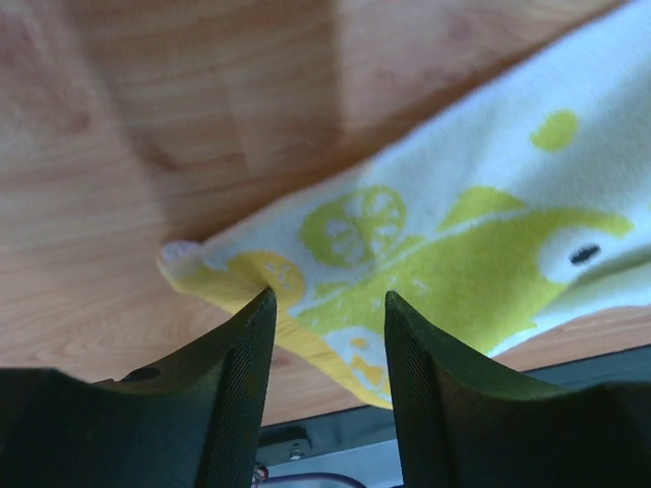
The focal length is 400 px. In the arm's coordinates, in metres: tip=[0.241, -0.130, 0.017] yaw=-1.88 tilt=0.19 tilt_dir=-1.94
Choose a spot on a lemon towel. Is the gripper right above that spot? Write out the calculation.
Lemon towel: pixel (502, 218)
Where the gripper would land: (326, 286)
Offset right in the image ~ 0.064 m
Offset up in the image ~ 0.027 m
Image right, in the arm's axes = (cos(yaw), sin(yaw)) = (cos(-1.88), sin(-1.88)) = (-0.304, -0.953)
Image up, in the arm's axes = (-sin(yaw), cos(yaw)) = (0.953, -0.304)
Move = offset right * image right + offset up * image up = 0.064 * (-0.304, -0.953) + 0.027 * (0.953, -0.304) = (0.006, -0.069) m
Goal = tip + move = (0.241, -0.130) + (0.006, -0.069) = (0.247, -0.199) m
Length of the move = sqrt(0.006**2 + (-0.069)**2) = 0.069 m
Lined up (within 0.02 m)? 0.069 >= 0.02, so no
